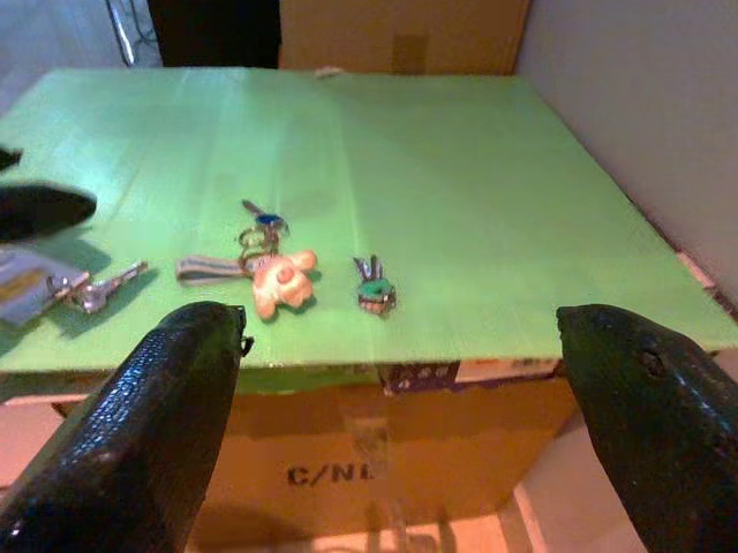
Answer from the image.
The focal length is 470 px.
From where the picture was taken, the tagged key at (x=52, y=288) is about 29.0cm away.
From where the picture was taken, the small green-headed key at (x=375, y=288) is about 30.2cm away.
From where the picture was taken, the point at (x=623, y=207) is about 38.6cm away.
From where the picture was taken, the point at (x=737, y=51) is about 34.8cm away.
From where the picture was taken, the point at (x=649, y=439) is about 7.1cm away.
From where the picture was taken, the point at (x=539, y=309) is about 30.5cm away.
